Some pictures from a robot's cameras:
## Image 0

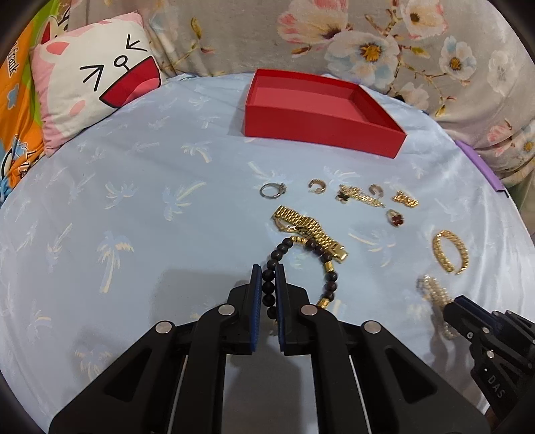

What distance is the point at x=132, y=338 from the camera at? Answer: Approx. 97 millimeters.
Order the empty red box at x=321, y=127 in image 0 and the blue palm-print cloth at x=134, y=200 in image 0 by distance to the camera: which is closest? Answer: The blue palm-print cloth.
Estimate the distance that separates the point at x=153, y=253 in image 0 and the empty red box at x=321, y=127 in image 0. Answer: Approx. 243 millimeters.
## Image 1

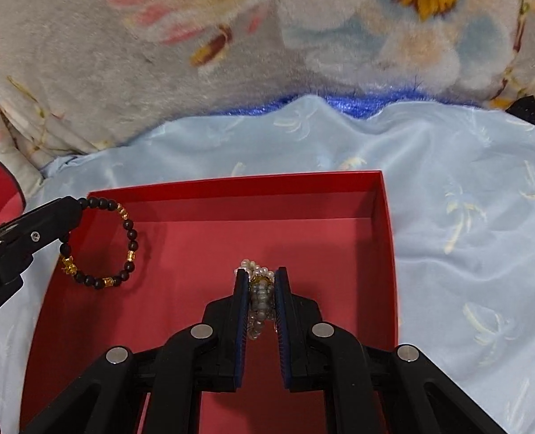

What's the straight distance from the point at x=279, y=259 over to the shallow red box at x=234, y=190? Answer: Approx. 57 millimeters.
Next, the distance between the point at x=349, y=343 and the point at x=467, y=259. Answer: Approx. 142 millimeters.
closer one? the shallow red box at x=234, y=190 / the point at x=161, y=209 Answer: The shallow red box at x=234, y=190.
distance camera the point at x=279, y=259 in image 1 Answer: Approx. 191 millimeters.
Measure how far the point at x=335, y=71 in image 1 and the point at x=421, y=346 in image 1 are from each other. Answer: Approx. 237 millimeters.
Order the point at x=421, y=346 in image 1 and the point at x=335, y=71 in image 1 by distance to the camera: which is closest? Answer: The point at x=421, y=346 in image 1.
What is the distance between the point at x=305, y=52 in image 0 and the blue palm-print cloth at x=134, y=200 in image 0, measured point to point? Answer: Approx. 553 millimeters.
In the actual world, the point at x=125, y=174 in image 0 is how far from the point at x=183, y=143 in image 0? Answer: Approx. 88 millimeters.
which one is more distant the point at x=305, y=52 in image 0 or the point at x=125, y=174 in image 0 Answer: The point at x=305, y=52 in image 0.
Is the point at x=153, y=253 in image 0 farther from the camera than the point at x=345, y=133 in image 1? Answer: No.
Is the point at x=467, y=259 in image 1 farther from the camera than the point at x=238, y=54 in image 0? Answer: No.
